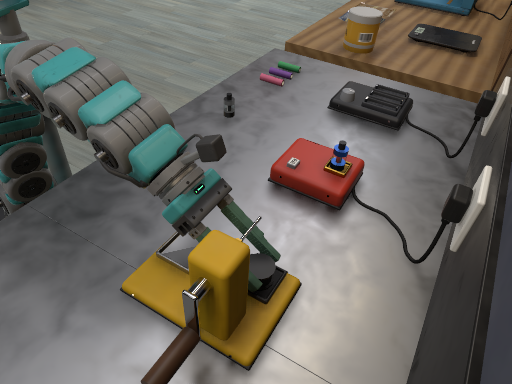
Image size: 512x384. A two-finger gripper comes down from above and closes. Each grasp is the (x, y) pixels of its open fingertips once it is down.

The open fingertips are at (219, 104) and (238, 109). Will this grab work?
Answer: Yes

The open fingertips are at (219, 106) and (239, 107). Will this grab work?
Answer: Yes

